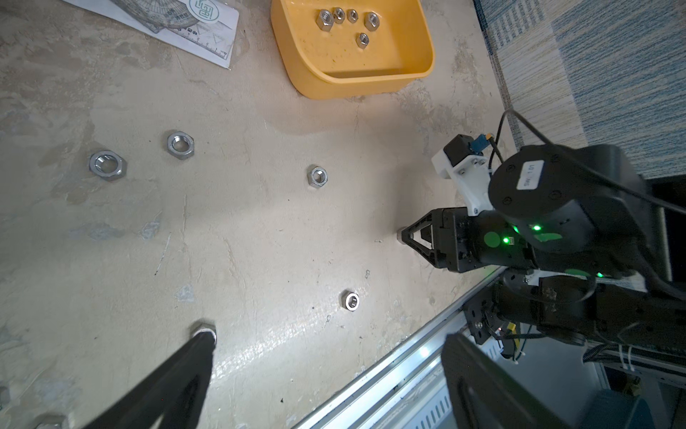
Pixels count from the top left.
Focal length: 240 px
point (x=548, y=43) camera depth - 53.2 centimeters
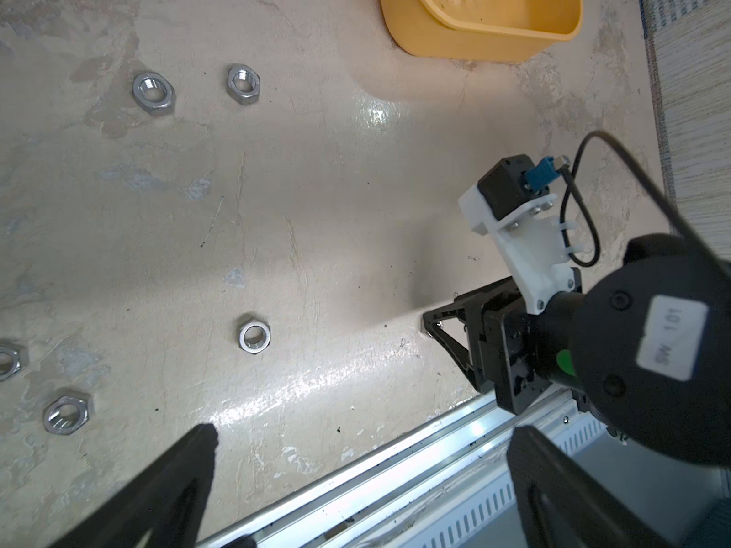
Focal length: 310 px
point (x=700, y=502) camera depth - 55.9 centimeters
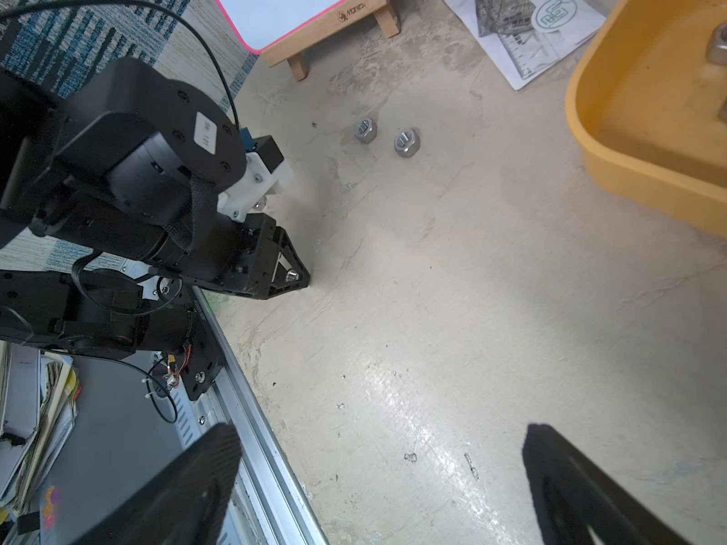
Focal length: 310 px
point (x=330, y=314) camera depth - 33.7 centimeters
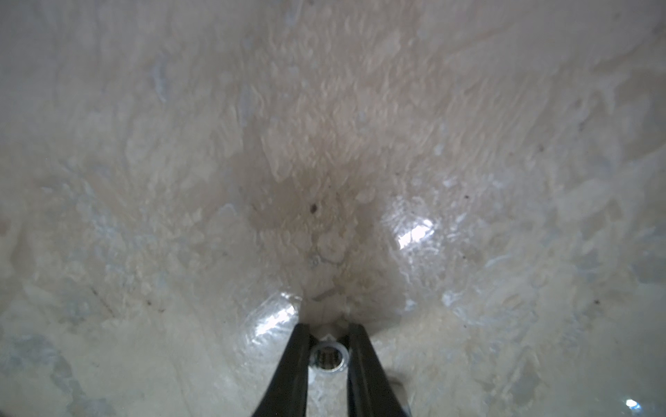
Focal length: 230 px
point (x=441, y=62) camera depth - 7.1 centimeters
